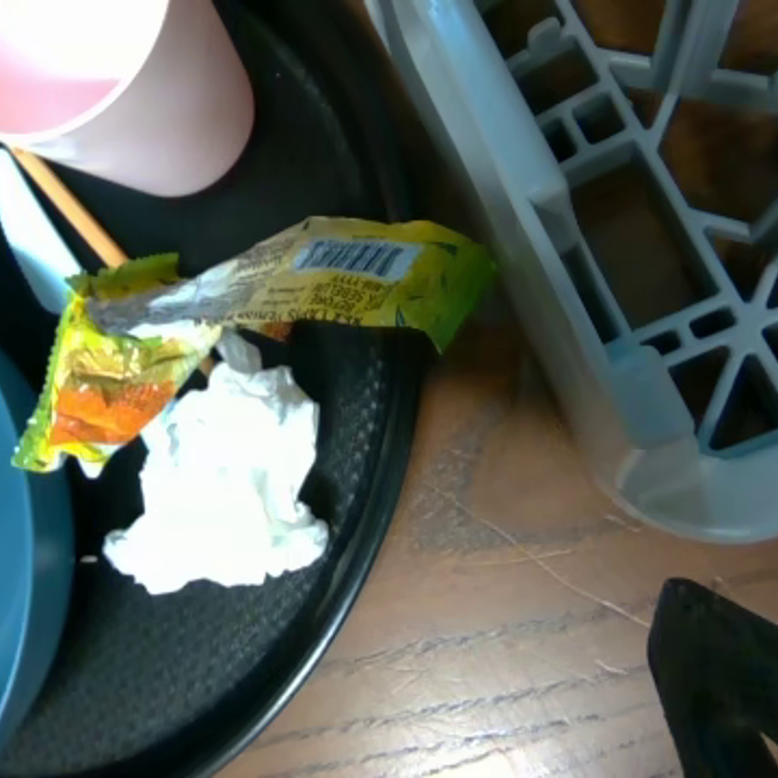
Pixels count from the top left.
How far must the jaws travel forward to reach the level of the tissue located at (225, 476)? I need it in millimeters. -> 108 mm
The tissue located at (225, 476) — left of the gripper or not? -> yep
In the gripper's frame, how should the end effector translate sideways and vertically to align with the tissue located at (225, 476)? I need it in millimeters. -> 21 mm to the left / 41 mm down
